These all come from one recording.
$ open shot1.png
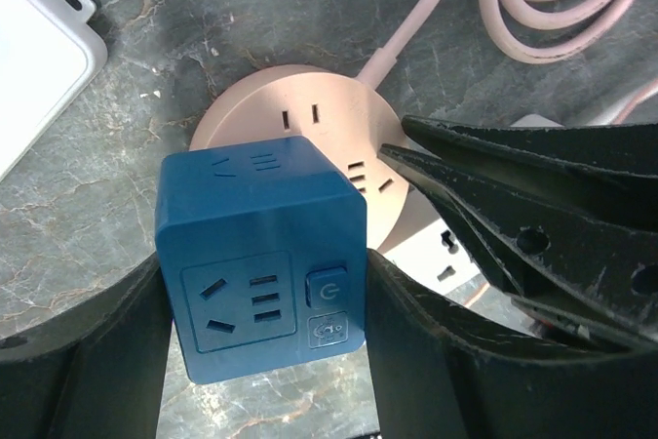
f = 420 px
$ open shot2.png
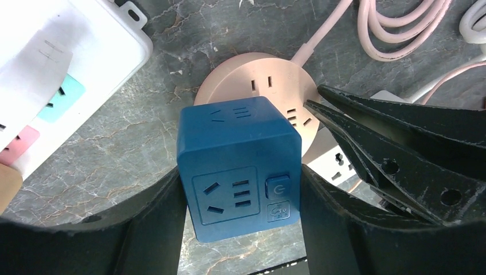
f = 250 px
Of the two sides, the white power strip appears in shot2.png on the left.
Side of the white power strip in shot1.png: left.
